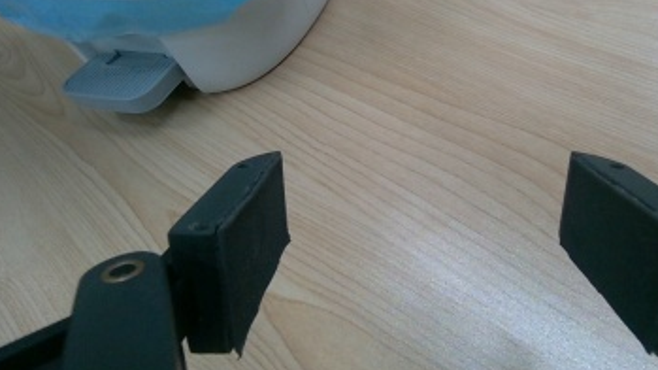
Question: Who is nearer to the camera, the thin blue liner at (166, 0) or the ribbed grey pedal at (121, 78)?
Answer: the thin blue liner

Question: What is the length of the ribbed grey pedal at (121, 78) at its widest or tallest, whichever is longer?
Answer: 72mm

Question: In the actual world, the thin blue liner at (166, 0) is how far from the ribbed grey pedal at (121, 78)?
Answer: 72mm

